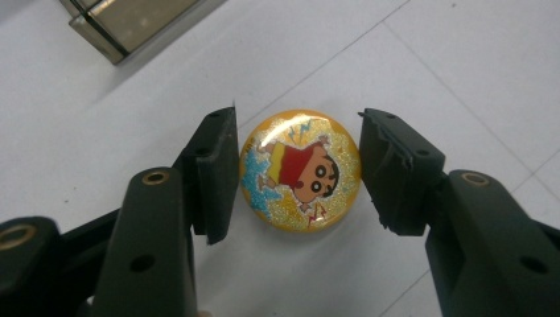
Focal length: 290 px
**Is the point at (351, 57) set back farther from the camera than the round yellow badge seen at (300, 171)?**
Yes

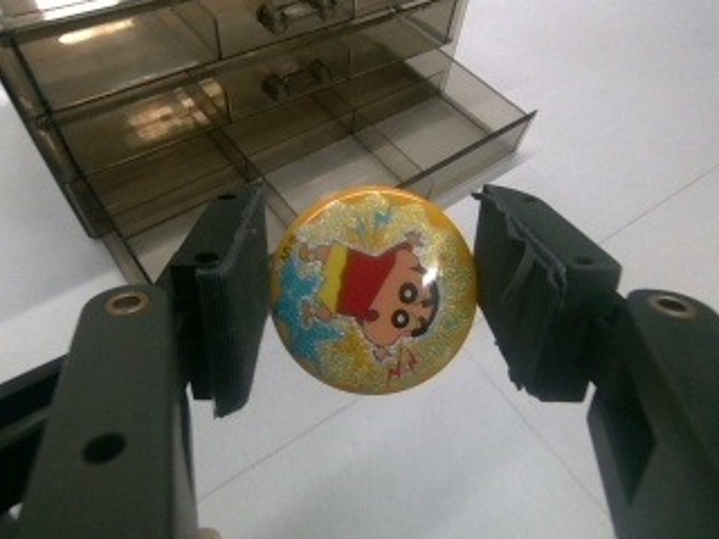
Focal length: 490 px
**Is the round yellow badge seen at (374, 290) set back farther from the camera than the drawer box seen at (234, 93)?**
No

